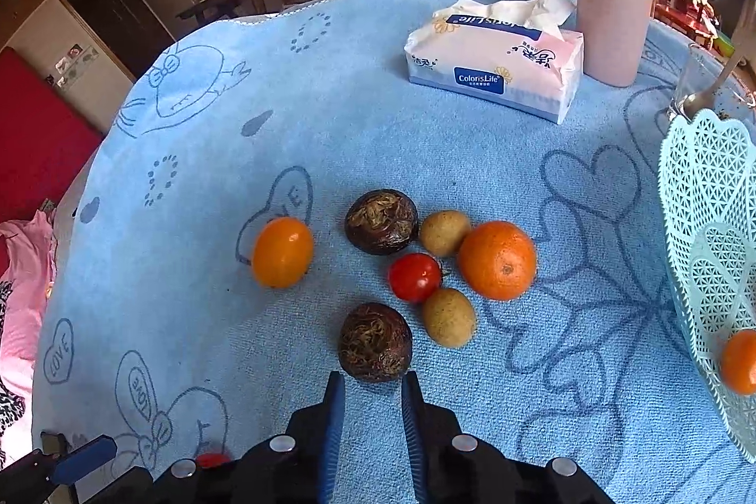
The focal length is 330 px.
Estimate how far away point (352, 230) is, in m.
0.180
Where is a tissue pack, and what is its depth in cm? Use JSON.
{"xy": [496, 67], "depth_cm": 16.6}
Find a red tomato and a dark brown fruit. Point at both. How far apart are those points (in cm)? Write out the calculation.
Red tomato: pixel (415, 277), depth ≈ 15.9 cm
Dark brown fruit: pixel (375, 342), depth ≈ 15.2 cm
Gap in the image plane ≈ 3.6 cm
Depth gap = 15.9 − 15.2 = 0.7 cm
Straight-line distance = √(gap in the image plane² + depth gap²) = √(3.6² + 0.7²) = 3.7 cm
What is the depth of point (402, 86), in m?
0.225
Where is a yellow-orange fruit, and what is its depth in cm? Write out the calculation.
Pixel: (282, 252)
Edge pixels: (274, 288), (292, 217)
Size in the image = √((292 − 274)² + (288 − 217)²) = 73 px
True size ≈ 4.3 cm
Distance = focal length × true size / size in the image = 330 × 4.3 / 73 = 19.4 cm
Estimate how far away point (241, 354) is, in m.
0.196
